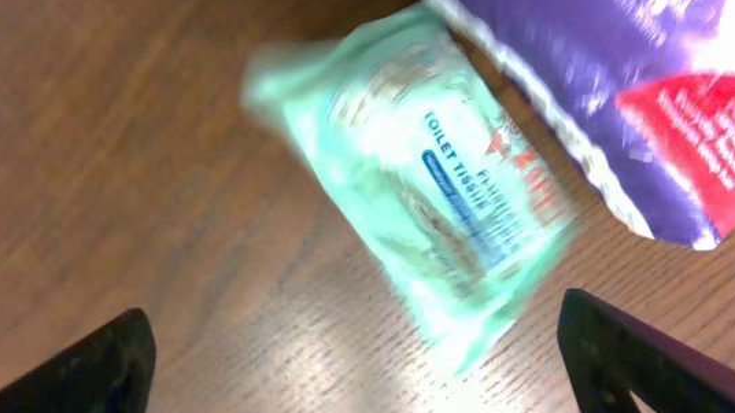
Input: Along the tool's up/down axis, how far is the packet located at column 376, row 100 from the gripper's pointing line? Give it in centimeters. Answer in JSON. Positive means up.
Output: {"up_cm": 3.2}
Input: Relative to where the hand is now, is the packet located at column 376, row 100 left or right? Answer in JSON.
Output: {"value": "right"}
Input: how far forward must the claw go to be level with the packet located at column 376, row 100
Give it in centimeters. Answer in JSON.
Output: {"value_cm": 7.5}
